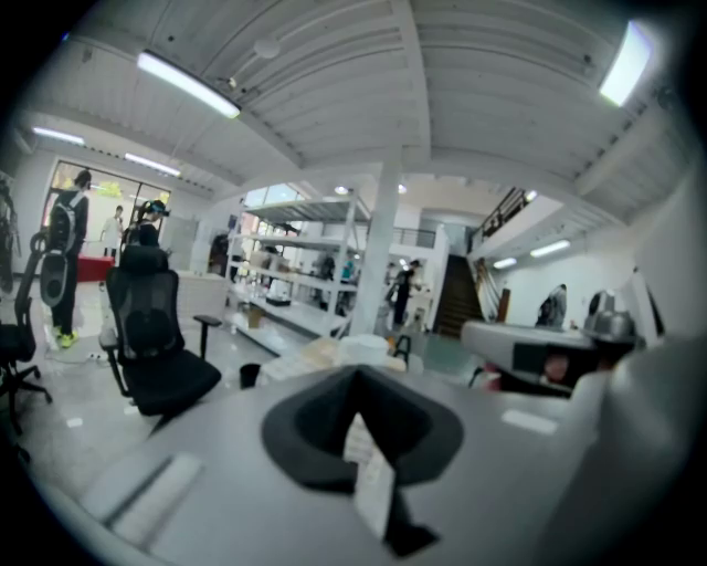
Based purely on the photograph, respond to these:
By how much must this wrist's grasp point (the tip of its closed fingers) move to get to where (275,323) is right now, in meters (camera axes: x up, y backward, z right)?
(-0.576, -2.329, -1.265)

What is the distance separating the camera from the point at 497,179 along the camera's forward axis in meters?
1.415

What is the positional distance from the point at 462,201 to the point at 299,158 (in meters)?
7.079

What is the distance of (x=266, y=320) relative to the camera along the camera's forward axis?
97.05 inches

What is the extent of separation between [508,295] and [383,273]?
9.451ft

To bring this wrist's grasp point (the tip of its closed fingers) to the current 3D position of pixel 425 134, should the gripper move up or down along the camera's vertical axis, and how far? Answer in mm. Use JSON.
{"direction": "up", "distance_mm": 1520}

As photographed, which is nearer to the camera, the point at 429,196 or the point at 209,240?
the point at 209,240

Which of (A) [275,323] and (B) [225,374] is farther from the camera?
(A) [275,323]

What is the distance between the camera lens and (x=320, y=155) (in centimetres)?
214.1

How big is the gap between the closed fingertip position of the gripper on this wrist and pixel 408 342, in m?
1.794

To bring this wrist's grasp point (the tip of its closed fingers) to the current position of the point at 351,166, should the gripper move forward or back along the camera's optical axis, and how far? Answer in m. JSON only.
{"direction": "forward", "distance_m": 1.888}

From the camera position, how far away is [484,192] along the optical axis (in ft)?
18.980

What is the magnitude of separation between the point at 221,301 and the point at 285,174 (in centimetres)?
234.6

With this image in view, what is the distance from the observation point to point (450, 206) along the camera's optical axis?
639.1 centimetres

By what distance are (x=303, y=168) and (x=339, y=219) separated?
1.182 m

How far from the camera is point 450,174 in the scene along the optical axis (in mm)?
1677

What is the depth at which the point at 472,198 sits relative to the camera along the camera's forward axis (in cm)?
601.5

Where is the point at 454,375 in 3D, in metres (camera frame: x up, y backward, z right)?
(-1.167, -1.773, 1.257)

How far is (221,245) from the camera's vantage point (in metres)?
3.947

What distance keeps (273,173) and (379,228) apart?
2486mm

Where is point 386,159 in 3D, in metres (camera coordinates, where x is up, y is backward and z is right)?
(1.531, -1.762, 0.379)

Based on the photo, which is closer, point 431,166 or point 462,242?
point 431,166

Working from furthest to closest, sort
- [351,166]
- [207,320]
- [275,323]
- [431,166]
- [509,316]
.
[509,316] > [275,323] > [351,166] > [431,166] > [207,320]

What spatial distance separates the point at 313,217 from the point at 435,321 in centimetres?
323.1

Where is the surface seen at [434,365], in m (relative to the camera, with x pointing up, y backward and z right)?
(-1.109, -1.995, 1.071)

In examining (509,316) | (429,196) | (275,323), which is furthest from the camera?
(429,196)

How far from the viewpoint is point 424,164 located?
1654 millimetres
